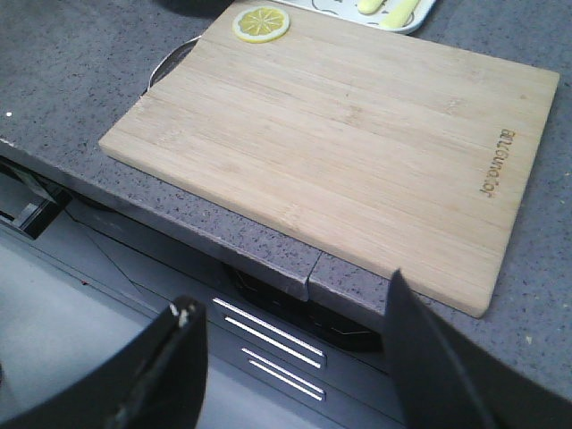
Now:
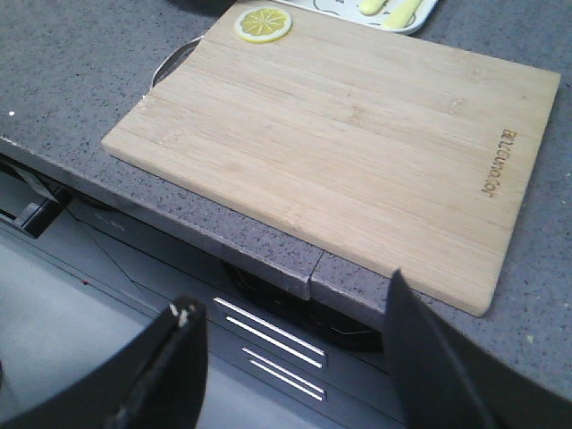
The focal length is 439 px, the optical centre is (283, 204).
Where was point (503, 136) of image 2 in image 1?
[502, 135]
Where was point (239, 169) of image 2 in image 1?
[237, 169]
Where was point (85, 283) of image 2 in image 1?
[84, 284]
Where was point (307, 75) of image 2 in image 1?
[305, 75]
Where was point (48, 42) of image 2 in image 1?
[46, 42]
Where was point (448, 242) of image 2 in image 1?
[446, 243]
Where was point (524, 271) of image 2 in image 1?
[523, 271]
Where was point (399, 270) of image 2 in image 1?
[398, 271]
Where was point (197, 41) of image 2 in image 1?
[195, 41]
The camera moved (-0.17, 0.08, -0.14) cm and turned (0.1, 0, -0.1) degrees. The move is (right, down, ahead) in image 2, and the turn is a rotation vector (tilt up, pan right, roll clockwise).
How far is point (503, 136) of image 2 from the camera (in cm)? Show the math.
Match in image 1: (502, 135)
Lens distortion: small
Without the rotation = (502, 135) rotated by (-0.1, 0, 0.1) degrees = (502, 136)
Parallax in x = 502 - 503 = -1 px, too small to triangulate
Estimated depth ~ 35.2 cm
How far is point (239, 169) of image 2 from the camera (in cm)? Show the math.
Match in image 1: (237, 169)
Lens distortion: small
Without the rotation = (237, 169) rotated by (-0.1, 0, 0.1) degrees = (237, 170)
Parallax in x = 237 - 239 = -2 px, too small to triangulate
Estimated depth ~ 35.5 cm
